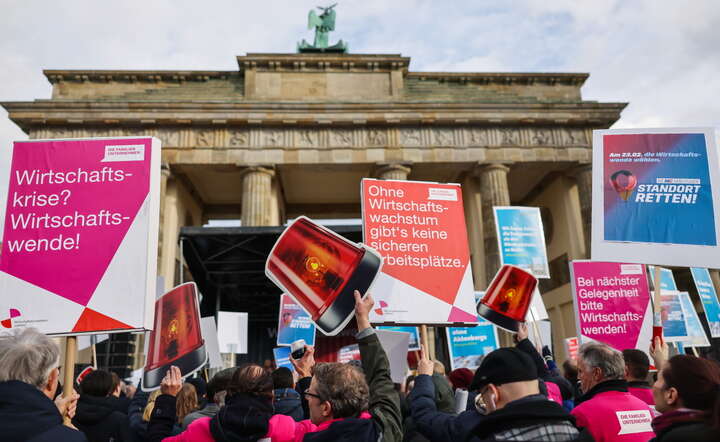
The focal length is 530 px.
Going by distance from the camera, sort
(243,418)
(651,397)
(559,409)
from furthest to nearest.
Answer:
1. (651,397)
2. (243,418)
3. (559,409)

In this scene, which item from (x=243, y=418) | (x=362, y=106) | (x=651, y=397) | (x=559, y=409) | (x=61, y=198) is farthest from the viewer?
(x=362, y=106)

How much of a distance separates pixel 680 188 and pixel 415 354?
6631 mm

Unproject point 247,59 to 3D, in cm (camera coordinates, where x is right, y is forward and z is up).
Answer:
(-538, 2512, 772)

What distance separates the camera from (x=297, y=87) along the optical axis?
25.5 metres

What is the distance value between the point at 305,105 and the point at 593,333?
59.7 ft

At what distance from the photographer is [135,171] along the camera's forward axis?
4.53 m

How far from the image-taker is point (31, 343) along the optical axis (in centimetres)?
238

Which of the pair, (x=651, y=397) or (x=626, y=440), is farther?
(x=651, y=397)

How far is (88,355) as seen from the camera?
66.3ft

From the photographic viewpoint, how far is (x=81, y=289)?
4.13m

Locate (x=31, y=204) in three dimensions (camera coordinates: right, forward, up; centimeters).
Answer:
(-277, 444, 14)

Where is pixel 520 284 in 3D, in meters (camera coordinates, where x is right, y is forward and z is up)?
(1.89, 6.19, -0.75)

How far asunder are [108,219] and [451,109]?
2165cm

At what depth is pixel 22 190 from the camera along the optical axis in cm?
450

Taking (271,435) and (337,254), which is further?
(337,254)

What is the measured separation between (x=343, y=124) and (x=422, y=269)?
19.7 m

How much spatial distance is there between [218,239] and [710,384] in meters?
12.9

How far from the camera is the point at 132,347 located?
2059 cm

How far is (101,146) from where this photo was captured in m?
4.59

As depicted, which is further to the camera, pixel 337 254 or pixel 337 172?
pixel 337 172

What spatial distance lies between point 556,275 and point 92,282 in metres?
25.9

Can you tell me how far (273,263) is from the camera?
429 centimetres
